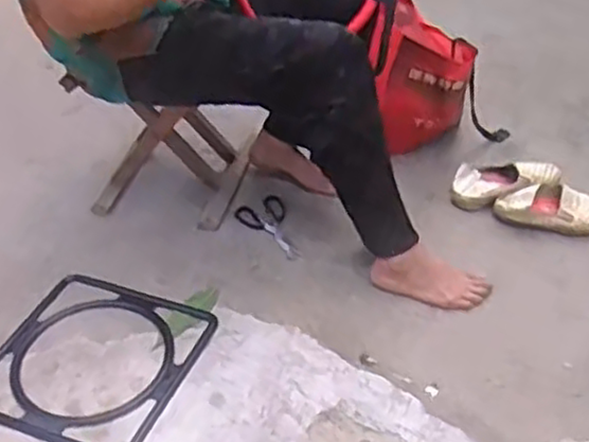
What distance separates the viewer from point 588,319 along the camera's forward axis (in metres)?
1.258

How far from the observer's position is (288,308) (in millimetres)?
1268

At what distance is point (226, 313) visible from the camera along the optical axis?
127.0 cm

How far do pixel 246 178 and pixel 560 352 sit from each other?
2.292ft

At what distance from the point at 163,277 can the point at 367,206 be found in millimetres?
396

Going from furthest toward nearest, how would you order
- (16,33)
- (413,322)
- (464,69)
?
(16,33) > (464,69) > (413,322)

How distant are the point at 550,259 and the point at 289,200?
51.0cm

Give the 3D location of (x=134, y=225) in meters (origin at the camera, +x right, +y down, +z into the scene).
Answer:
(-0.319, 0.010, 1.465)

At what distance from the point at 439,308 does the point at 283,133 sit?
0.468 m

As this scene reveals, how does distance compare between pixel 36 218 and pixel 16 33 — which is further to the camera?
pixel 16 33

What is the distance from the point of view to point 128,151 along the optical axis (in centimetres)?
156.3

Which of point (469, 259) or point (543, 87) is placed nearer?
point (469, 259)

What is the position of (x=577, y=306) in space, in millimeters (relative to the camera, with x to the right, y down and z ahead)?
(495, 151, 1275)

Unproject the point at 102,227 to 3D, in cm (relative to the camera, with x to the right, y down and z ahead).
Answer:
(-38.0, 1.5, 145.7)

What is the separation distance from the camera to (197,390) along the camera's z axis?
114.8 cm

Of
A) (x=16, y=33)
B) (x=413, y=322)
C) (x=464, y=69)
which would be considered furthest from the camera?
(x=16, y=33)

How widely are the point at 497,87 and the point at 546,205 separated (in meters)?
0.475

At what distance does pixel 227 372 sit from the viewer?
1171 millimetres

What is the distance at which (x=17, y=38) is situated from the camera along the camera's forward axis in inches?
67.93

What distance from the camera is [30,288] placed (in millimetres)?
1332

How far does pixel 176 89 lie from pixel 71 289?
410 mm

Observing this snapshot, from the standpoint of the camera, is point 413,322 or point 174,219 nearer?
point 413,322

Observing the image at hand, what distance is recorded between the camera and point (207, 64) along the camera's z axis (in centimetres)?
123.3
